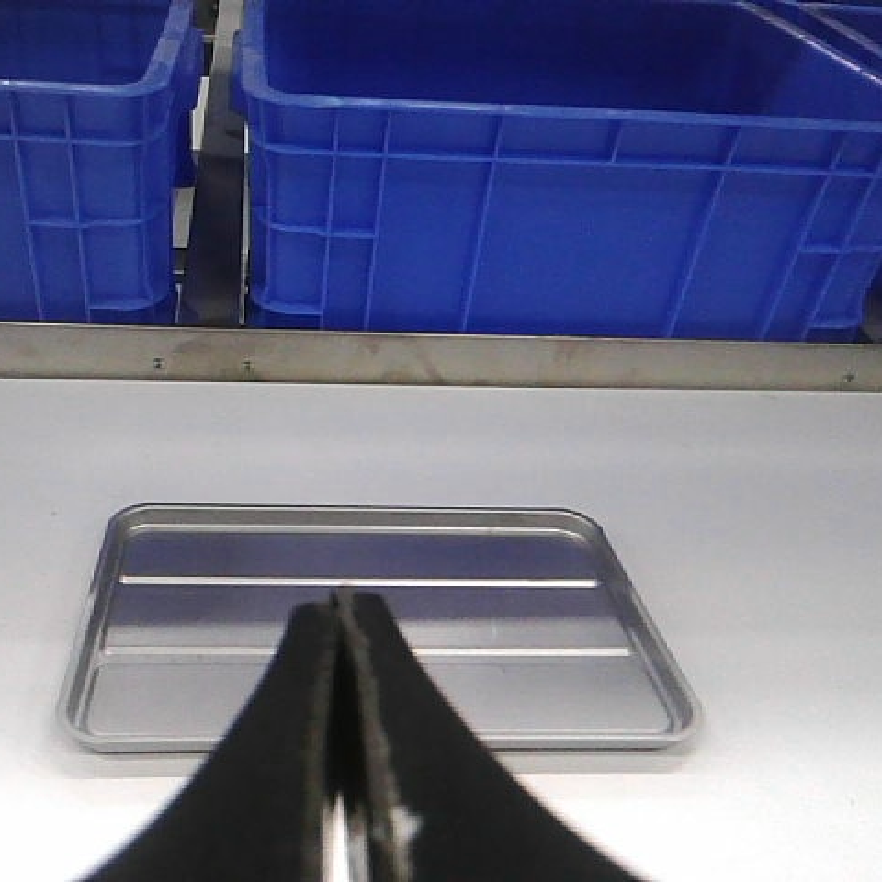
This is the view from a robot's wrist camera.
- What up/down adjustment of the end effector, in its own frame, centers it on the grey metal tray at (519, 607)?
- 5.7 inches down
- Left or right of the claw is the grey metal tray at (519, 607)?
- right
